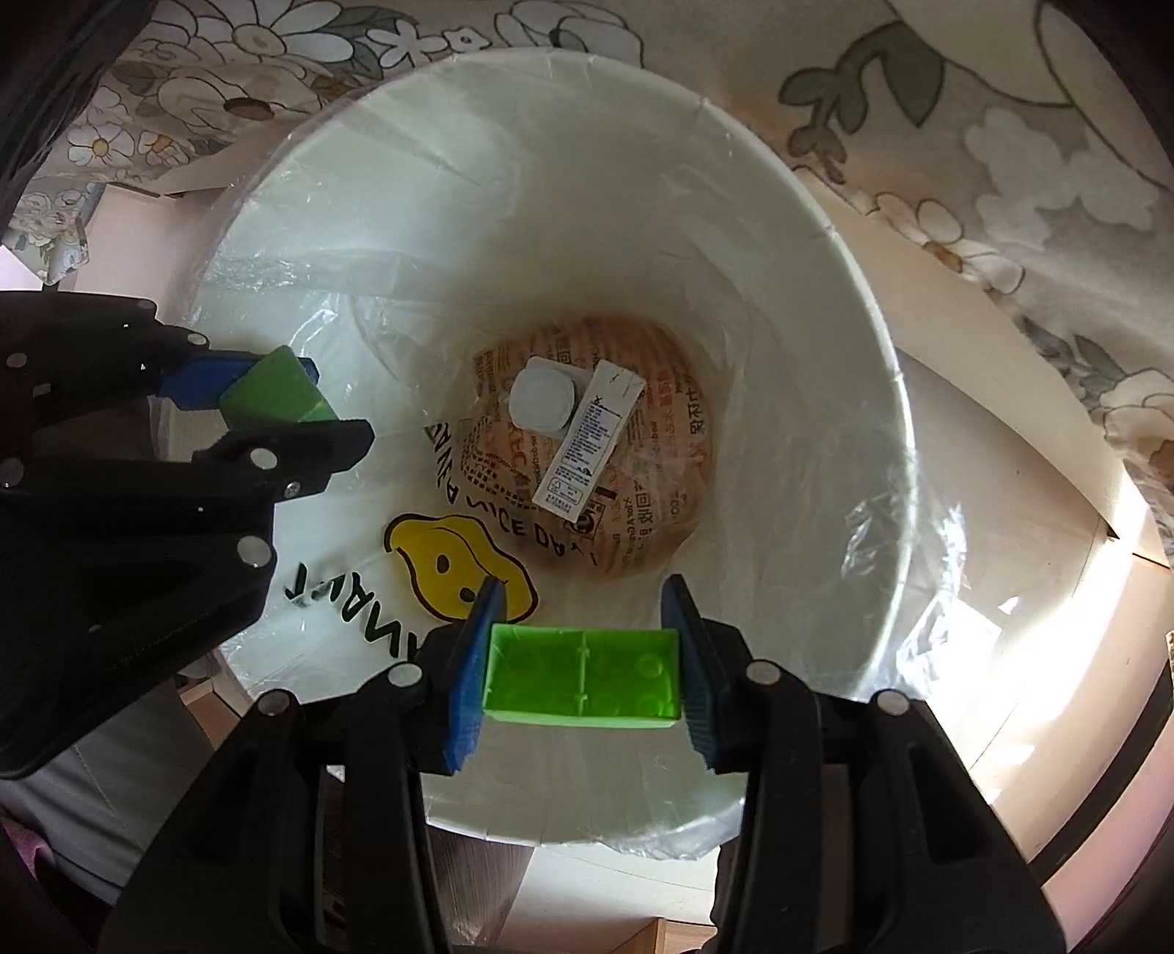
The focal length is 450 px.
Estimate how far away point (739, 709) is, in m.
0.070
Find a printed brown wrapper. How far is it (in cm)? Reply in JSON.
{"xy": [661, 456], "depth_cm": 35.9}
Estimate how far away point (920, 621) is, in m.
0.074
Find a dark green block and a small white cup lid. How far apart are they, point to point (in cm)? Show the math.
Dark green block: pixel (276, 393), depth ~ 10.2 cm
Small white cup lid: pixel (540, 401), depth ~ 32.3 cm
Gap in the image plane ~ 6.4 cm
Depth gap = 32.3 - 10.2 = 22.1 cm
Distance = sqrt(gap in the image plane**2 + depth gap**2) = sqrt(6.4**2 + 22.1**2) = 23.0 cm
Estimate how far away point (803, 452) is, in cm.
11.1
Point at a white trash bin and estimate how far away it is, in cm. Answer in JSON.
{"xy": [771, 294], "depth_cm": 10.5}
